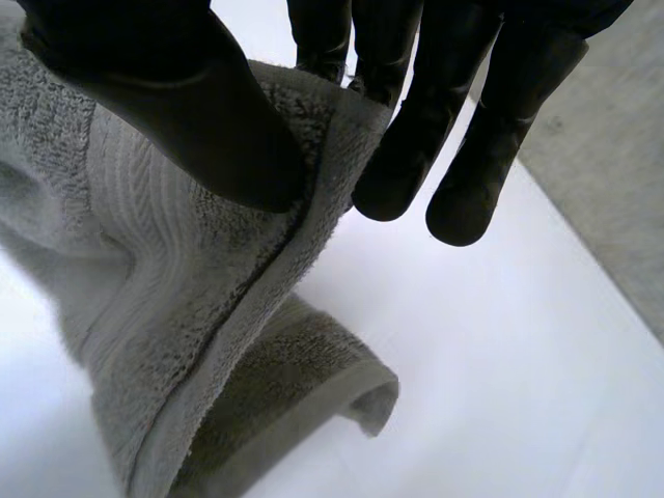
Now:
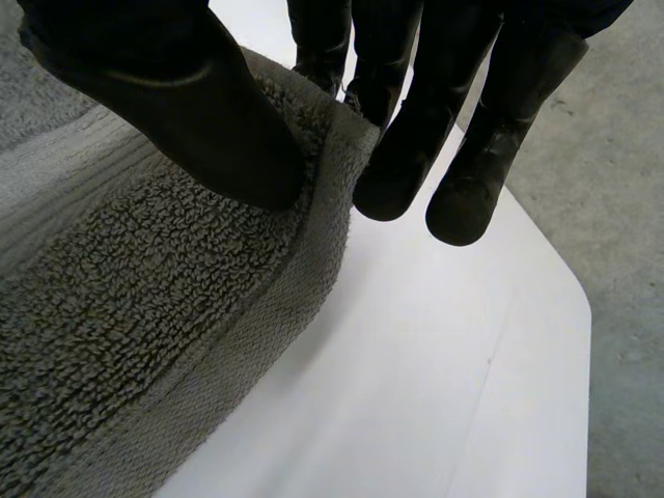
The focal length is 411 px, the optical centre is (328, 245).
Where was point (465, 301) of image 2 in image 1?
[565, 397]
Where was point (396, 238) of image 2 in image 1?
[514, 343]
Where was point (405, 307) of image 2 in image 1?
[517, 399]
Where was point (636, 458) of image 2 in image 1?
out of view
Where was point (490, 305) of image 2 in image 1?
[587, 401]
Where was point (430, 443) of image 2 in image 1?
out of view
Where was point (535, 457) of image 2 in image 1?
out of view
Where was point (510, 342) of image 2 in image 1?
[604, 435]
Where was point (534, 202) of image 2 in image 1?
[644, 305]
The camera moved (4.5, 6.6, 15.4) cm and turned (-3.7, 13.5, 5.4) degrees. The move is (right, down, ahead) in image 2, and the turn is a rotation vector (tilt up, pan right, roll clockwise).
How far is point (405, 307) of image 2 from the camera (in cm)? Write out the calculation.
In image 1: (517, 399)
Lens distortion: small
Without the rotation = (517, 399) rotated by (3.7, -13.5, -5.4) degrees = (418, 347)
Parallax in y = 347 - 307 = 40 px
Pixels from centre = 347 - 245 = 102 px
Depth = (focal length · move down - pixels from centre · move ahead) / parallax = (411 · 6.6 - 102 · 15.4) / 40 = (2712.6 - 1570.8) / 40 = 1141.8 / 40 = 28.5 cm
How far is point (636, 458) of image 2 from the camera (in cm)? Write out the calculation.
In image 1: out of view, so can't triangulate
Depth ≈ 62.0 cm
